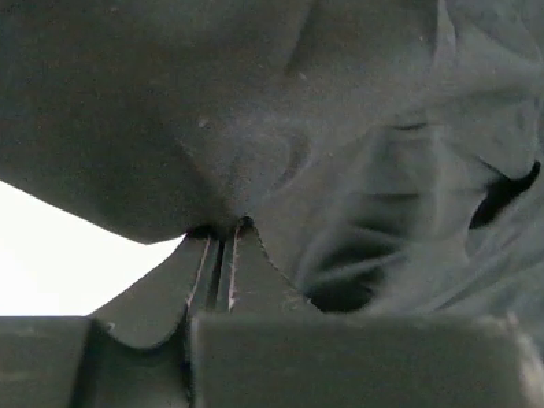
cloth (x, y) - column 229, row 39
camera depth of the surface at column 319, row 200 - 9.2 inches
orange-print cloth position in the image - not in frame
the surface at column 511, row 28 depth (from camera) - 8.8 inches
